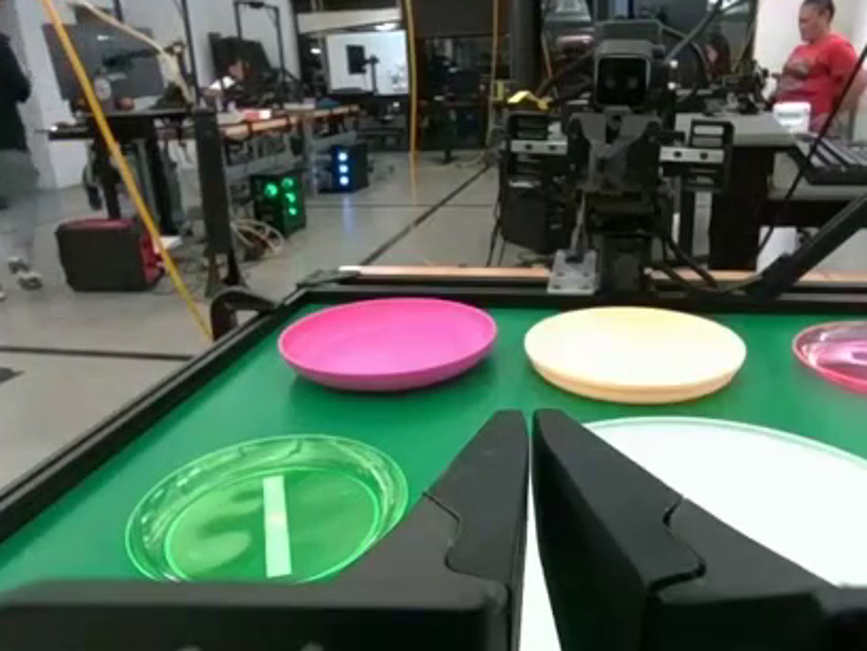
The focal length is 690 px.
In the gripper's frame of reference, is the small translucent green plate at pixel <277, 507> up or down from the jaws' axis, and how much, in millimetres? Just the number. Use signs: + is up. -184
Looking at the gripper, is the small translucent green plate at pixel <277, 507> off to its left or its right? left
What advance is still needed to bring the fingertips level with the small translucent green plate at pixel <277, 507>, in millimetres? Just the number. 257
